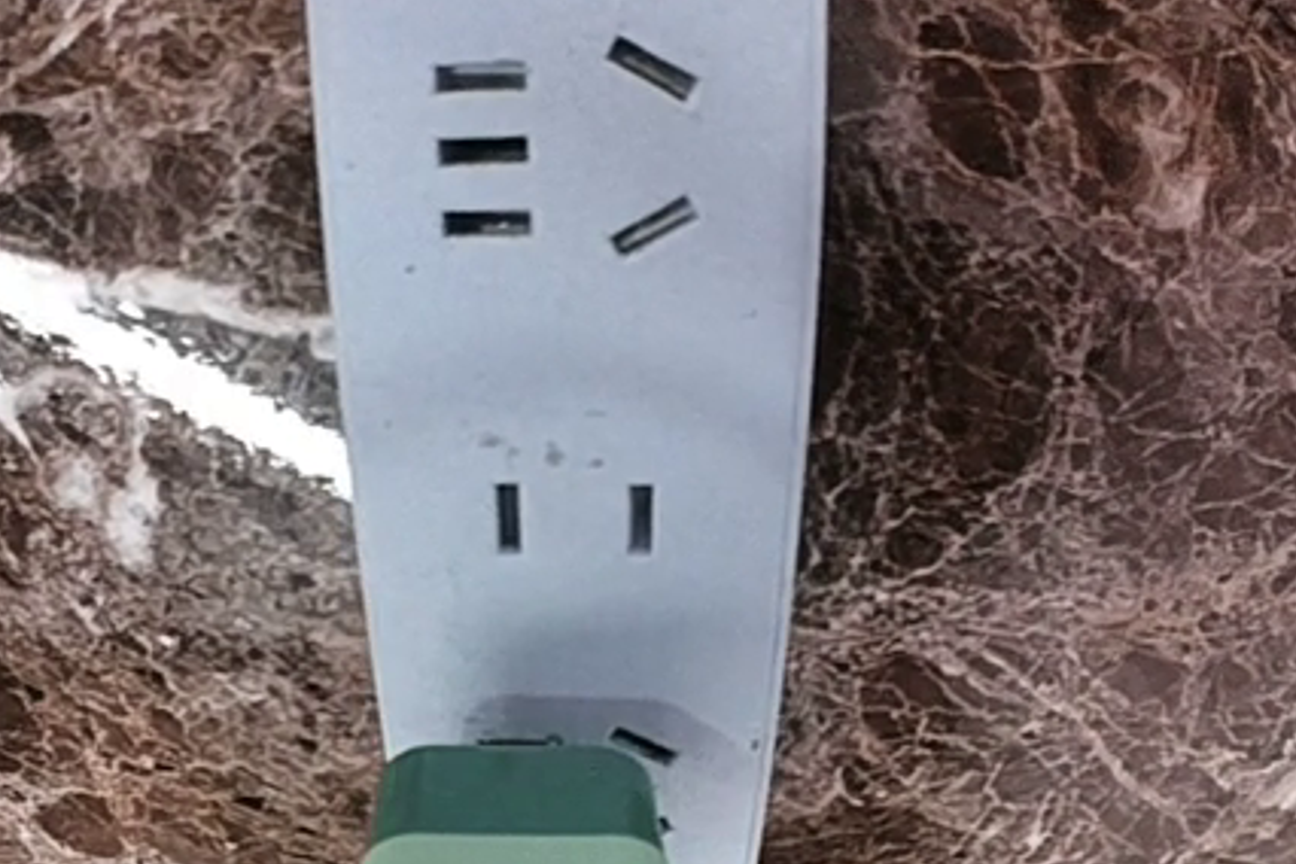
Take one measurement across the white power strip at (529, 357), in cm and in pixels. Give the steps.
Actual size ~ 4.2 cm
Opposite edges: (339, 357), (810, 357)
Size in pixels = 810 - 339 = 471 px
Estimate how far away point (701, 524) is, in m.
0.098
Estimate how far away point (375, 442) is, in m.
0.097
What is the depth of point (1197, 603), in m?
0.128
